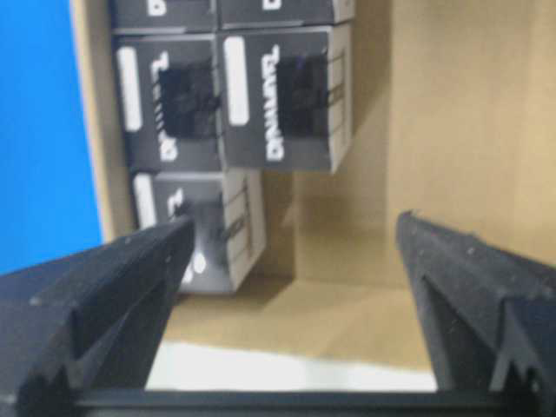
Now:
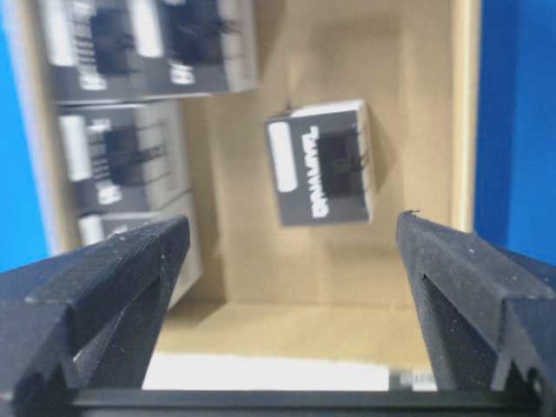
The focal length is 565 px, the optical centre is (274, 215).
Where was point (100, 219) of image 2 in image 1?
[153, 180]
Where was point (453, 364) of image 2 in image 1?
on the gripper
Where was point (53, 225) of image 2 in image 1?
[102, 184]
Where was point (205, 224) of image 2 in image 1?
[276, 187]
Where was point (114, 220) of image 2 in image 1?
[173, 180]
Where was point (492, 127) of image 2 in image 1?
out of view
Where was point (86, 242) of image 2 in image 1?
[139, 205]
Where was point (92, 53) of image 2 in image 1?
out of view
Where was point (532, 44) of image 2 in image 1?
out of view
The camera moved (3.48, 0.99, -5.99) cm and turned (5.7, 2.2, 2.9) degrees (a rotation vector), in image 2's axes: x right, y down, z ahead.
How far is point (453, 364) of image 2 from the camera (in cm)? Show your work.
Same point in image 1: it moves with the camera, so can't triangulate
Estimated depth ≈ 11.9 cm
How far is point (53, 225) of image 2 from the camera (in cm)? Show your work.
Same point in image 1: (102, 184)
Lens distortion: small
Corrected for the turn = (102, 184) rotated by (-5.7, -2.2, -2.9) degrees = (78, 250)
Disparity in x = 78 − 53 = 25 px
Pixels from centre = 78 − 274 = -196 px
Depth = (focal length × move right − pixels from centre × move ahead) / disparity = (565 × 3.48 − (-196) × (-5.99)) / 25 = (1966.2 − 1174.04) / 25 = 792.16 / 25 = 31.7 cm
